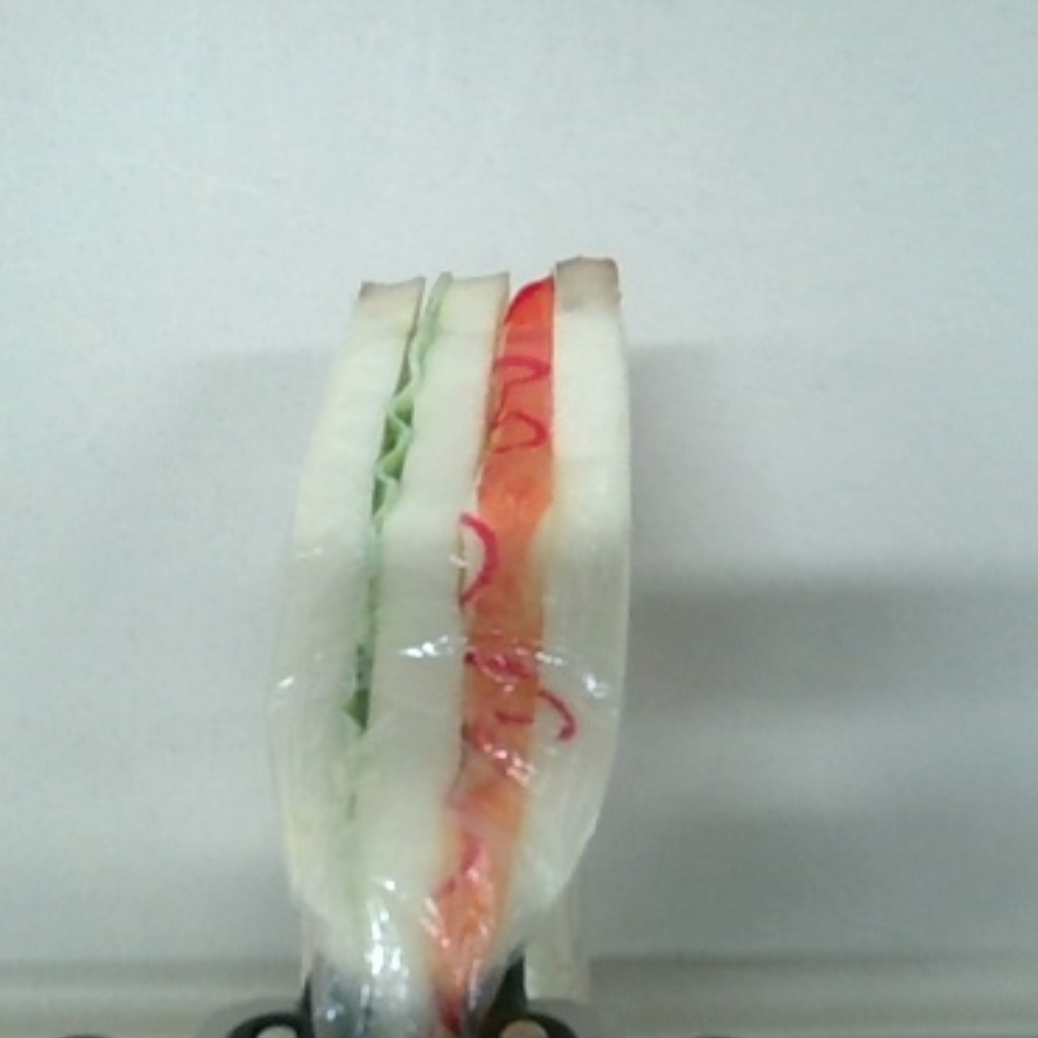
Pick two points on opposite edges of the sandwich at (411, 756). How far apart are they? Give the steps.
Physical size ~ 4.6 cm
Edges: (269, 746), (609, 771)
Apparent size = sqrt((609 - 269)**2 + (771 - 746)**2) = 341 px
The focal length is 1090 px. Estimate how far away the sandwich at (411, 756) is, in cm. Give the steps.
Depth = focal length * physical size / apparent size = 1090 * 4.6 / 341 = 14.7 cm
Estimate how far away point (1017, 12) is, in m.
0.231
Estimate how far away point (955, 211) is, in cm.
23.9
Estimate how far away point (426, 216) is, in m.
0.238
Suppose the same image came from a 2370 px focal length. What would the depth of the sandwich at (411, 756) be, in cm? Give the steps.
Depth = focal length * physical size / apparent size = 2370 * 4.6 / 341 = 32.0 cm
